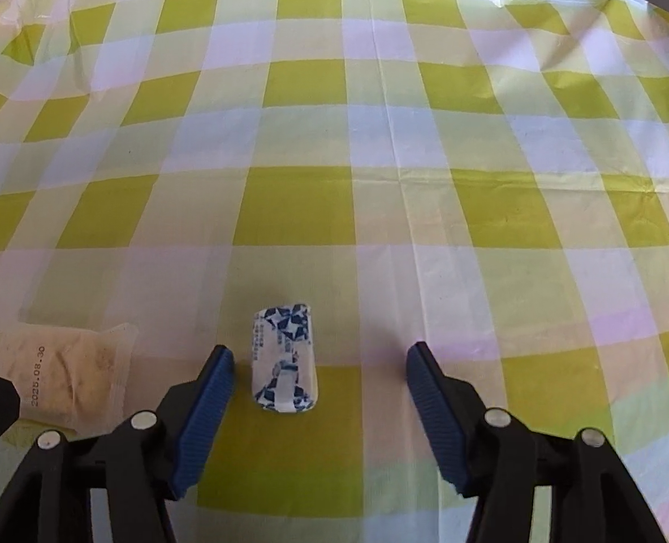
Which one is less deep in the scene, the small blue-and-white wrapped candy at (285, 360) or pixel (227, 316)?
The small blue-and-white wrapped candy at (285, 360)
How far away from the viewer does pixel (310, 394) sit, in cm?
10.6 centimetres
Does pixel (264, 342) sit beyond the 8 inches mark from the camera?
No
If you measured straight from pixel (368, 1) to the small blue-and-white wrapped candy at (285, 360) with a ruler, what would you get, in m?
0.304 metres
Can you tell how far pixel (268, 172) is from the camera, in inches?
7.2 inches
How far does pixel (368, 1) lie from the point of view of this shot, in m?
0.242 metres
